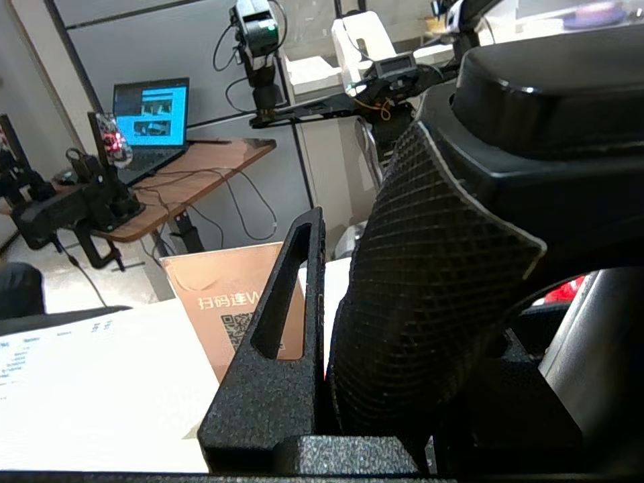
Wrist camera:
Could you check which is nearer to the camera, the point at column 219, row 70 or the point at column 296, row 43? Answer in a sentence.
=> Between the point at column 219, row 70 and the point at column 296, row 43, the lens is nearest to the point at column 219, row 70.
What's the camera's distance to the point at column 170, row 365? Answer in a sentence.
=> Seen from the camera, the point at column 170, row 365 lies at a depth of 0.47 m.
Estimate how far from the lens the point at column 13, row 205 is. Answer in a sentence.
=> The point at column 13, row 205 has a depth from the camera of 1.09 m.
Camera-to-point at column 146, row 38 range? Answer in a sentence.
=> The distance between the lens and the point at column 146, row 38 is 1.34 m.
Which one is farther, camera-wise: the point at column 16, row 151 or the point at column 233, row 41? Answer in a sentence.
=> Between the point at column 16, row 151 and the point at column 233, row 41, the greater distance from the camera belongs to the point at column 233, row 41.
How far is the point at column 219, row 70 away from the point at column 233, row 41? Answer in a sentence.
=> From the point at column 219, row 70 to the point at column 233, row 41 it is 0.10 m.
